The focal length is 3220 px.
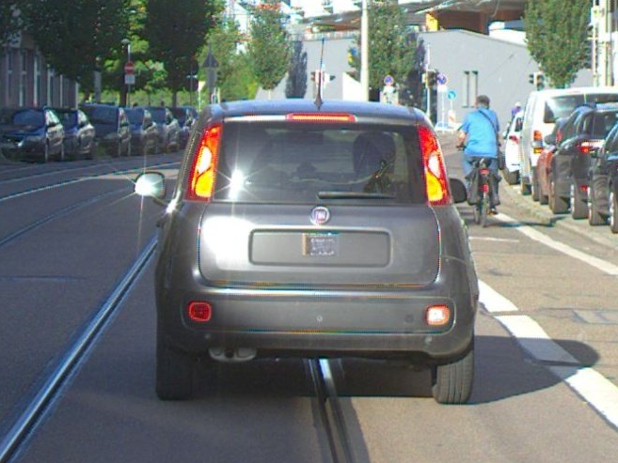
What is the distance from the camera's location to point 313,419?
51.2ft

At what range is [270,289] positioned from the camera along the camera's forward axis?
610 inches

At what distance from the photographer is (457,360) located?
15.6 meters

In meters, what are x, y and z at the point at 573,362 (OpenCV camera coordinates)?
(1.60, 0.79, 19.52)

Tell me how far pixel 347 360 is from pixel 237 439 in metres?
1.73

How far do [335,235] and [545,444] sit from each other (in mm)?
1552

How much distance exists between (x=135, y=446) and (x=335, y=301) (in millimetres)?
1648

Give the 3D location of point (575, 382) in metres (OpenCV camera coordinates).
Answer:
(1.48, 0.84, 17.97)

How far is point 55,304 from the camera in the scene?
23975 mm

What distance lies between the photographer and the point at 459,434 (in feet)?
49.1

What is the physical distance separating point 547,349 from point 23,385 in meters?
4.28

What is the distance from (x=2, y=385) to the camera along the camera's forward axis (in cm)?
1722

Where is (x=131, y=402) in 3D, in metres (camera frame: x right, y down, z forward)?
(-0.89, 0.86, 16.21)

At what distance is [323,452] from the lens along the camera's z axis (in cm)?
1418

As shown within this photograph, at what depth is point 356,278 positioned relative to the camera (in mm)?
15516

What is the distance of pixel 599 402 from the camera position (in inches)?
666
